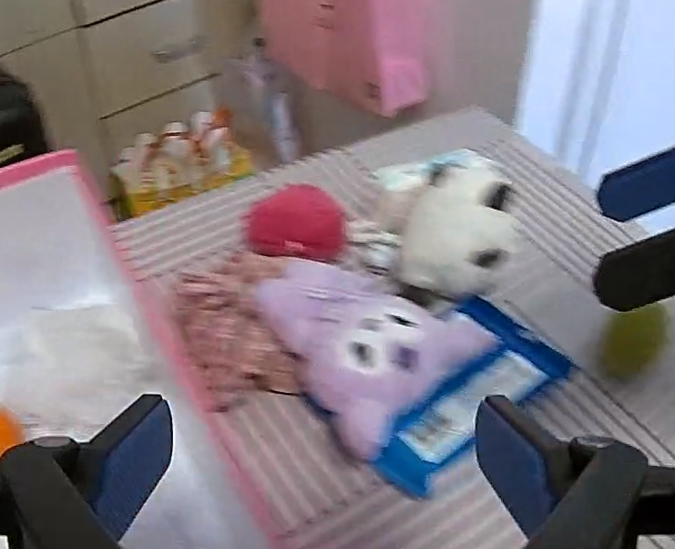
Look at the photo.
distance between the spot at pixel x=381, y=41 and the spot at pixel x=40, y=338 (m) = 0.638
depth at the spot at pixel x=381, y=41 (m) = 0.825
less depth (the spot at pixel x=40, y=338 vs the spot at pixel x=374, y=278) = spot at pixel x=40, y=338
the spot at pixel x=323, y=135 z distance from camera (m) = 1.187
Distance (the spot at pixel x=282, y=515, the spot at pixel x=204, y=407) (m) = 0.115
distance camera to the spot at pixel x=216, y=502 (m) = 0.297
